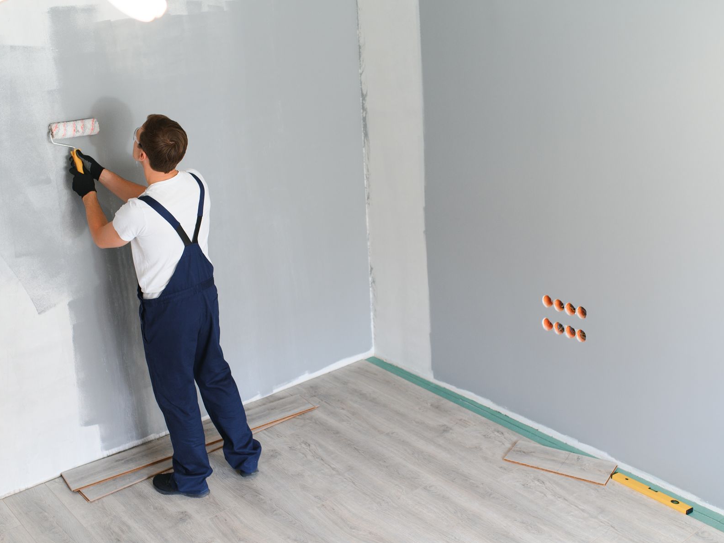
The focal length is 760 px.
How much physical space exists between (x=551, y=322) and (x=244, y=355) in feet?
4.60

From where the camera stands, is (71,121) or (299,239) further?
(299,239)

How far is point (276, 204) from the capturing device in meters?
3.49

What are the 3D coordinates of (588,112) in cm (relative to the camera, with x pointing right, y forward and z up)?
(79, 267, 56)

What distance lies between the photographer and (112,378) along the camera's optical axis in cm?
314

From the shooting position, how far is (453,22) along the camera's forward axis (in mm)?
3106

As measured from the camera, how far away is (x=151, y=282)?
8.73 ft

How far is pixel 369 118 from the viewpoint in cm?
369

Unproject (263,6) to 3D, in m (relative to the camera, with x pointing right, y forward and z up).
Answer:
(-0.42, 3.29, 1.14)

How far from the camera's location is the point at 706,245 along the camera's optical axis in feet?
7.88

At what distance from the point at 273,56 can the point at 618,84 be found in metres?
1.52

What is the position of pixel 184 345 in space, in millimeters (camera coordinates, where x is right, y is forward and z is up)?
(-634, 2733, -265)

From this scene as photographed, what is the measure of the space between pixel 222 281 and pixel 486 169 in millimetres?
1242

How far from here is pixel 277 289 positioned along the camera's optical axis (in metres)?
3.57

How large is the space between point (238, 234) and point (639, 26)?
1829mm

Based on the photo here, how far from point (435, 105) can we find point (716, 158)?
1.29m

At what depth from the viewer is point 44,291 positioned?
114 inches

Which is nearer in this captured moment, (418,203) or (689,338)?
(689,338)

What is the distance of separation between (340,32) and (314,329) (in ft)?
4.66

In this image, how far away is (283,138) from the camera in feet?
11.3

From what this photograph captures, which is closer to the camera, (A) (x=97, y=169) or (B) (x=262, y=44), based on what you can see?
(A) (x=97, y=169)
